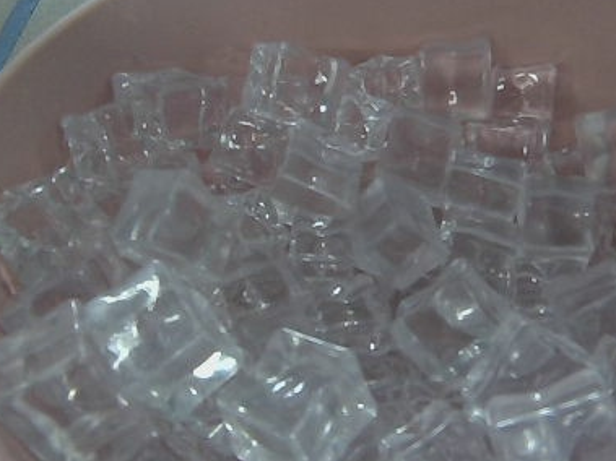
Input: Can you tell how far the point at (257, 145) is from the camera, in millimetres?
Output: about 219 mm
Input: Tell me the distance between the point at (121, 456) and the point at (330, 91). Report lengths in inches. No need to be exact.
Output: about 5 in
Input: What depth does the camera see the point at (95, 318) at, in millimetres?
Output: about 163 mm
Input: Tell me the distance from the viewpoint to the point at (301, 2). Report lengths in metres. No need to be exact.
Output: about 0.23 m
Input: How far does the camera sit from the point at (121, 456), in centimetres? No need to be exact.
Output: about 15 cm
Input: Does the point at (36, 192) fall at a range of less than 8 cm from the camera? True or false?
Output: false
